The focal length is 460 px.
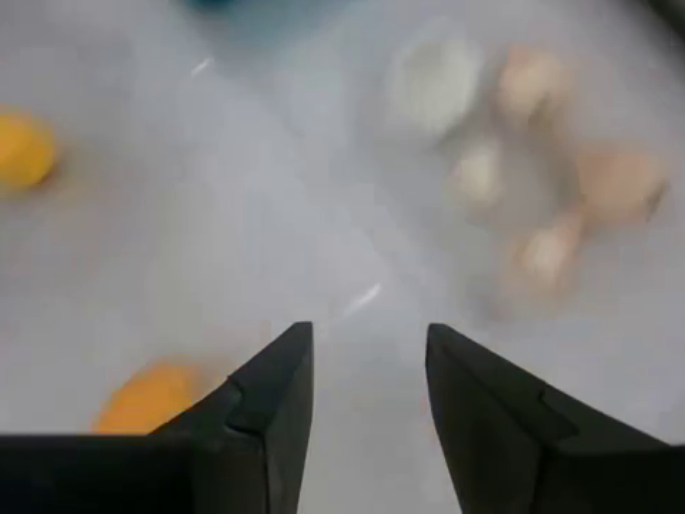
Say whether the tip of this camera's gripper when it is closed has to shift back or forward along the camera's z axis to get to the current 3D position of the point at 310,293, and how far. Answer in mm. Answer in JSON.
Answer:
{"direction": "forward", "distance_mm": 163}

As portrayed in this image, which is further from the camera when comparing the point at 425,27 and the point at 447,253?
the point at 425,27

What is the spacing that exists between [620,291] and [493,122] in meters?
0.124

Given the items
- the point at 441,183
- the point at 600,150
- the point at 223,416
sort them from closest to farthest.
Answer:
the point at 223,416
the point at 600,150
the point at 441,183

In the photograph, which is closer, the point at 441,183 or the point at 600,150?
the point at 600,150

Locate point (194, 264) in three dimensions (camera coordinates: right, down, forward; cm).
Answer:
(-9.1, 0.5, 28.0)

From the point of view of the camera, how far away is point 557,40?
0.979 ft

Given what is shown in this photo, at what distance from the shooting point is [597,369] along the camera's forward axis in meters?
0.254

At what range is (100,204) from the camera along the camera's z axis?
292 millimetres

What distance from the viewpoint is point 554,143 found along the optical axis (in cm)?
28.2

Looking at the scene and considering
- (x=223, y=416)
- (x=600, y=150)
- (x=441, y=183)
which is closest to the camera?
(x=223, y=416)

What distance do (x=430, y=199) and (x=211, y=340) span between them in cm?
15.5

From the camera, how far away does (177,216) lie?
0.943 feet

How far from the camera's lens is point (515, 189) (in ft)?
0.911

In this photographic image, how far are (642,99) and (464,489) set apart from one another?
0.293 metres

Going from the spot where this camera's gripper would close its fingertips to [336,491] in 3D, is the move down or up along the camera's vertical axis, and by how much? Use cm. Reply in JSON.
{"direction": "down", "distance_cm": 10.8}

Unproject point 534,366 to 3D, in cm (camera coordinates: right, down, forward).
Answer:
(10.6, 6.0, 25.6)

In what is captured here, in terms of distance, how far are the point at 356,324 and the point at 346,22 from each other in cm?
20.3

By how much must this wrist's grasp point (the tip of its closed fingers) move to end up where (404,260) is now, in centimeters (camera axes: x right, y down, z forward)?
(2.9, -1.7, 16.4)

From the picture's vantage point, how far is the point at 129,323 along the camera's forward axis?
0.274m

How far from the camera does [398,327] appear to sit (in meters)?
0.265

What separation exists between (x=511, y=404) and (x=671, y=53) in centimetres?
32.1

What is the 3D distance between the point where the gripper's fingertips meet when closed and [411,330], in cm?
16.0

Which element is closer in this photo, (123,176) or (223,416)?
(223,416)

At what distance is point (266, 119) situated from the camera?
0.981ft

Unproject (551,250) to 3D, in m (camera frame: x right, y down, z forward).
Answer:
(0.106, -0.003, 0.237)

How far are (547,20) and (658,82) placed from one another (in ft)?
0.257
